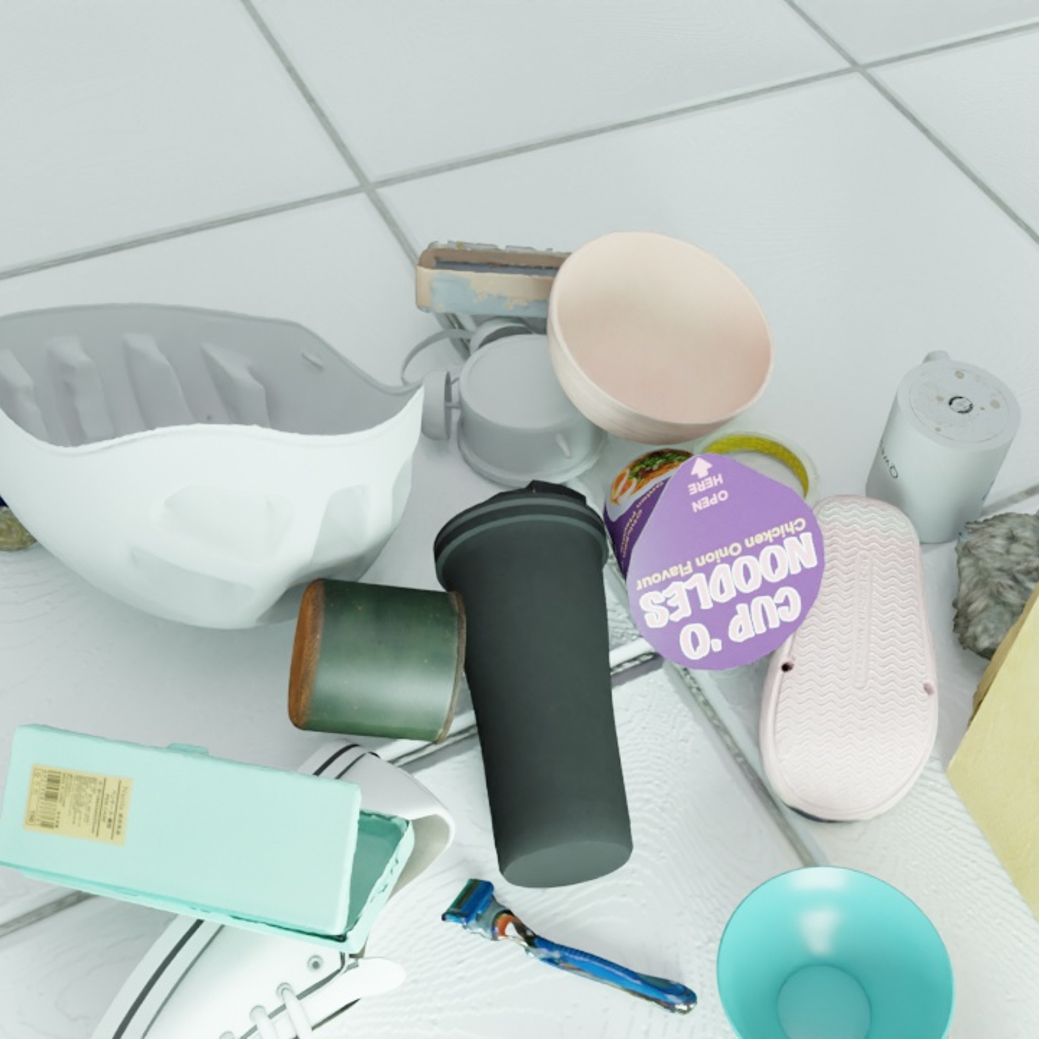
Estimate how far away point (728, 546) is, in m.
0.751
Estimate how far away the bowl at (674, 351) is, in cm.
87.1
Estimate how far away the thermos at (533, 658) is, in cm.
76.1
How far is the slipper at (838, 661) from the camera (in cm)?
82.1
